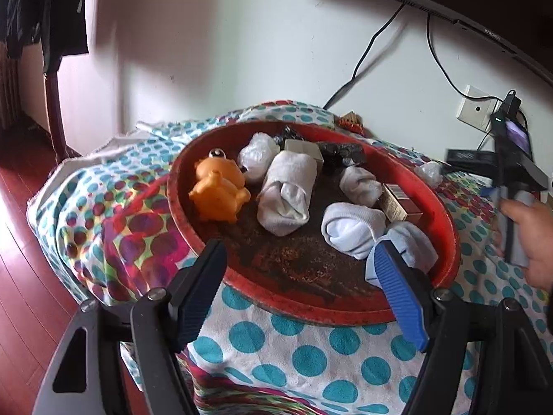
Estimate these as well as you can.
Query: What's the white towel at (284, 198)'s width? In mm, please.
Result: approx. 48 millimetres
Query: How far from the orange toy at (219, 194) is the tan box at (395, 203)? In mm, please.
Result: approx. 203 millimetres
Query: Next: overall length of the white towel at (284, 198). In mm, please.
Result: approx. 87 millimetres
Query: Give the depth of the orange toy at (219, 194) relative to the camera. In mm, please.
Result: approx. 211 millimetres
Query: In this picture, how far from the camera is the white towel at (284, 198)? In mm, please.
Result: approx. 239 millimetres
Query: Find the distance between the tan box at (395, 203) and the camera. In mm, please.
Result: approx. 294 millimetres
